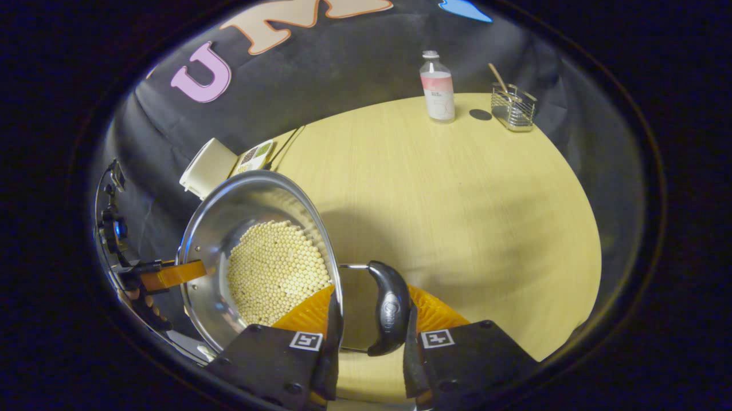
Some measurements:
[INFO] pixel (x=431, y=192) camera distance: 0.219m
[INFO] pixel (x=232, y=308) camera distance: 0.180m
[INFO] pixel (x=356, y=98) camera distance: 0.409m
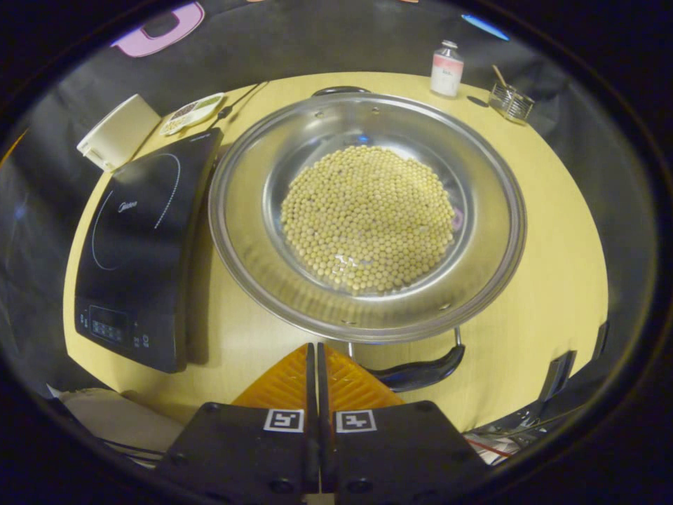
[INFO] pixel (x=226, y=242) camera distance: 0.152m
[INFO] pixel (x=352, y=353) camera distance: 0.186m
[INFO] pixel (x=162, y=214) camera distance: 0.188m
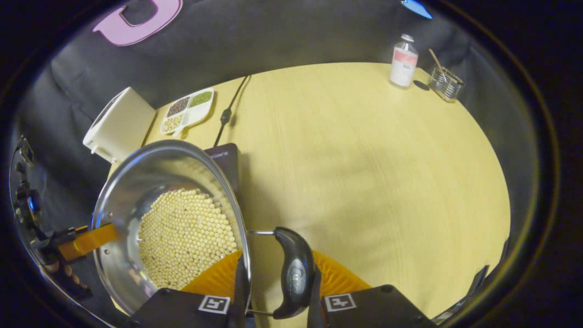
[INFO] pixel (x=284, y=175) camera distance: 0.230m
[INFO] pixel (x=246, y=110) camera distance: 0.316m
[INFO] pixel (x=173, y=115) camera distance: 0.348m
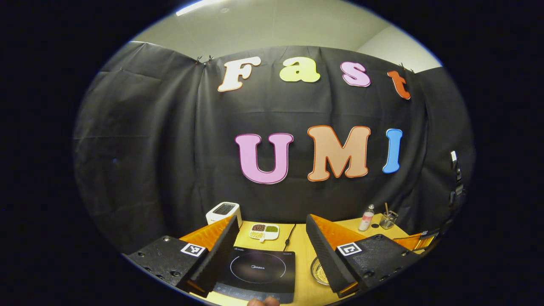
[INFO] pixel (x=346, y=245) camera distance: 0.065m
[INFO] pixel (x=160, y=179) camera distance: 0.535m
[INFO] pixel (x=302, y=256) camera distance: 0.427m
